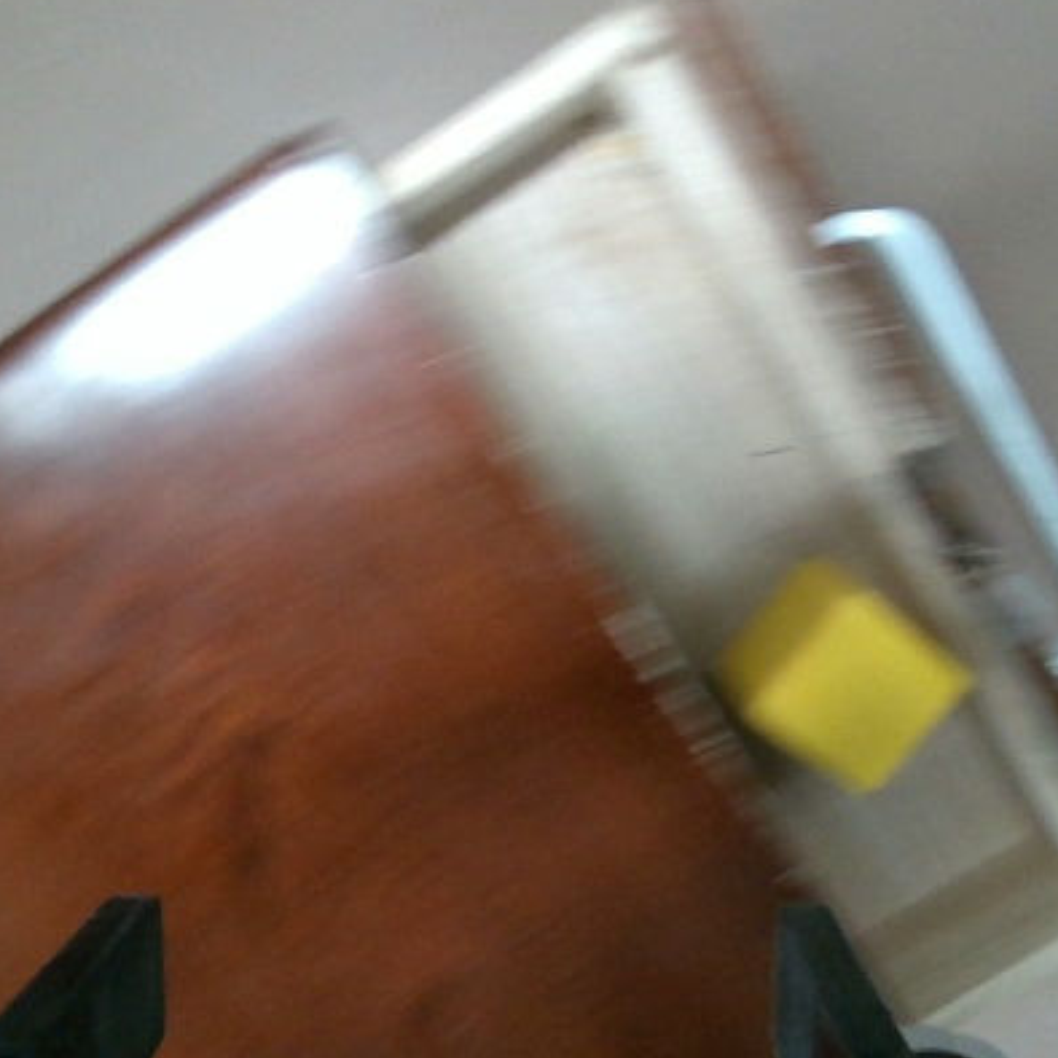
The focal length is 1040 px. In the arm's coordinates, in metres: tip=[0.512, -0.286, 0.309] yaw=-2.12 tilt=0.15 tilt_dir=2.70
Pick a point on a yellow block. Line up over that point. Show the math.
Yellow block: at (844, 672)
Spot straight below the gripper: (489, 678)
Gap right in the image ≈ 0.104 m
Gap up in the image ≈ -0.017 m
Image right, in the arm's axes = (cos(yaw), sin(yaw)) = (cos(-2.12), sin(-2.12)) = (-0.522, -0.853)
Image up, in the arm's axes = (-sin(yaw), cos(yaw)) = (0.853, -0.522)
Move = gap right × image right + gap up × image up = 0.104 × (-0.522, -0.853) + (-0.017) × (0.853, -0.522) = (-0.069, -0.080) m
Goal = tip + move = (0.512, -0.286) + (-0.069, -0.080) = (0.443, -0.366) m
Distance to move = √((-0.069)² + (-0.080)²) = 0.106 m
Lined up to begin with (within 0.02 m)? 0.106 ≥ 0.02, so no
